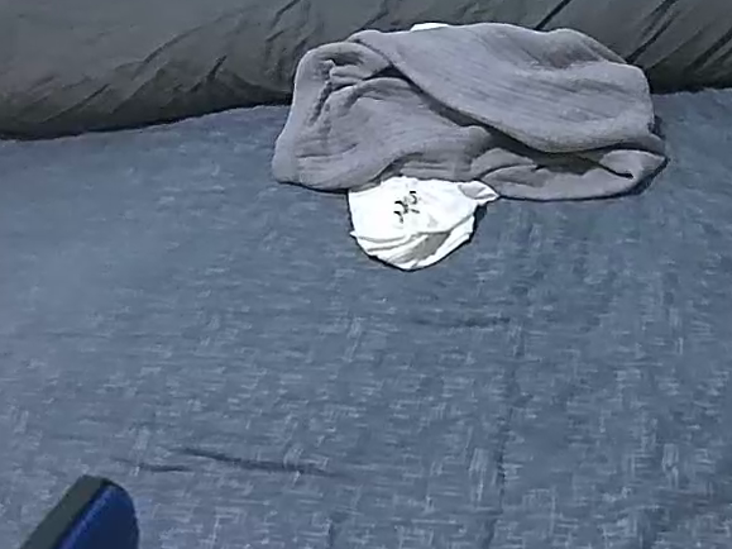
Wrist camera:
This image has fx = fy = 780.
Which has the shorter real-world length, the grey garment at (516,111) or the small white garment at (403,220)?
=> The small white garment
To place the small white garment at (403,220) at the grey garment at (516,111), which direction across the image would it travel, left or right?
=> Right
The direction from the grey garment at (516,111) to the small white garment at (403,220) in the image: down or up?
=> Down
